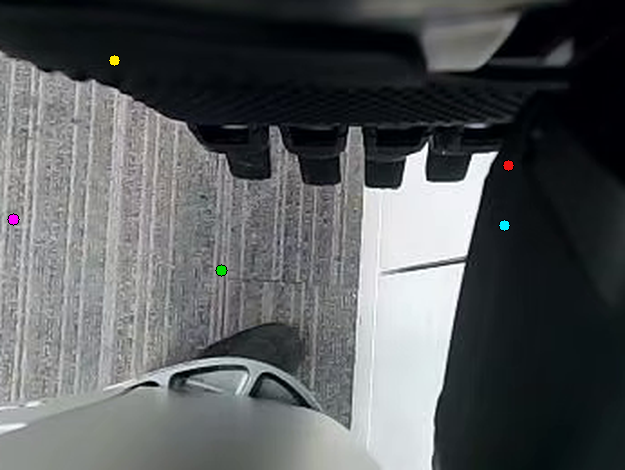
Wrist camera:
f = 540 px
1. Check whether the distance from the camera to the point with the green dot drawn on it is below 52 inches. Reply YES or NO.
YES
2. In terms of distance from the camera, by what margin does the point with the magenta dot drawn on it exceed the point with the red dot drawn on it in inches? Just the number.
20
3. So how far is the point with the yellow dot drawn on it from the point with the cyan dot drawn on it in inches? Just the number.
2
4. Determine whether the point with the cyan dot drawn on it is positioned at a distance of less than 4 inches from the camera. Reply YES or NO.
YES
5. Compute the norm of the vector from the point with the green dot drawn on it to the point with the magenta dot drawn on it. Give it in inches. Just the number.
8
